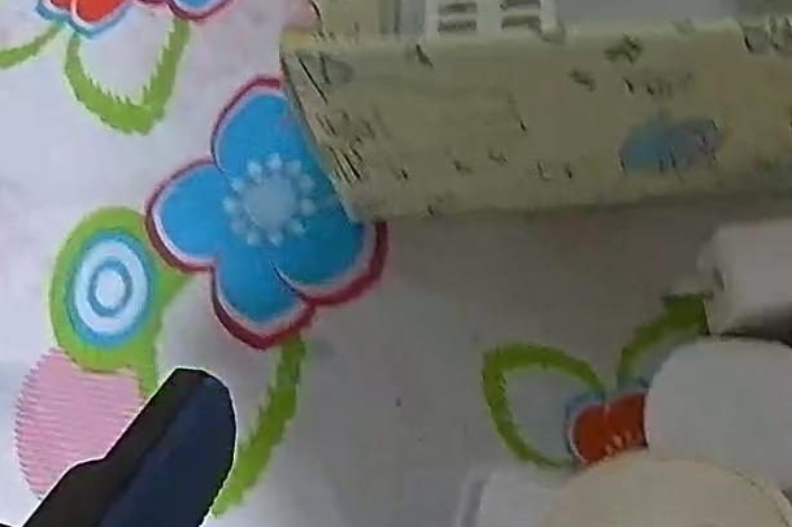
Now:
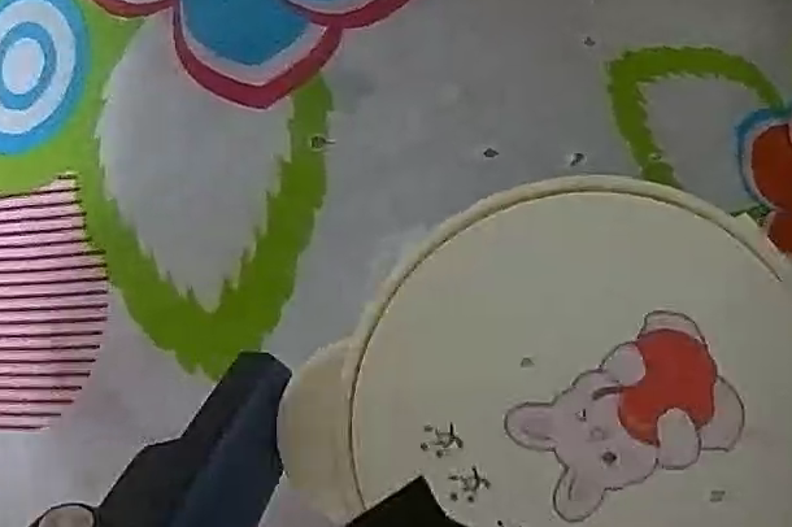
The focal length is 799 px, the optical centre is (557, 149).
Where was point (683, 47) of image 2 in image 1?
[538, 347]
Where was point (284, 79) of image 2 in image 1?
[278, 335]
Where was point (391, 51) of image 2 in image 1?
[345, 329]
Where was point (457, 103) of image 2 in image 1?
[383, 368]
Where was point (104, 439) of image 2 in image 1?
out of view
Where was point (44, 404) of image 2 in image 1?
hidden
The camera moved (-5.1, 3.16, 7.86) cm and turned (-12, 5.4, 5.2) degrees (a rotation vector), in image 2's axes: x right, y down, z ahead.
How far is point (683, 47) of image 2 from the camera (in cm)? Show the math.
Match in image 1: (538, 347)
Lens distortion: small
Corrected for the turn = (538, 347) rotated by (12, -5.4, -5.2) degrees = (474, 181)
Shift in x = 474 - 683 = -209 px
Pixels from centre = 474 - 557 = -83 px
Depth = (focal length · move right - pixels from centre · move ahead) / shift = (799 · (-5.1) - (-83) · 7.86) / (-209) = (-4074.9 - (-652.38)) / (-209) = -3422.52 / (-209) = 16.4 cm
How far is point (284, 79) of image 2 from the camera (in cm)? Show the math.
Match in image 1: (278, 335)
Lens distortion: too large to triangulate
Depth ≈ 15.3 cm
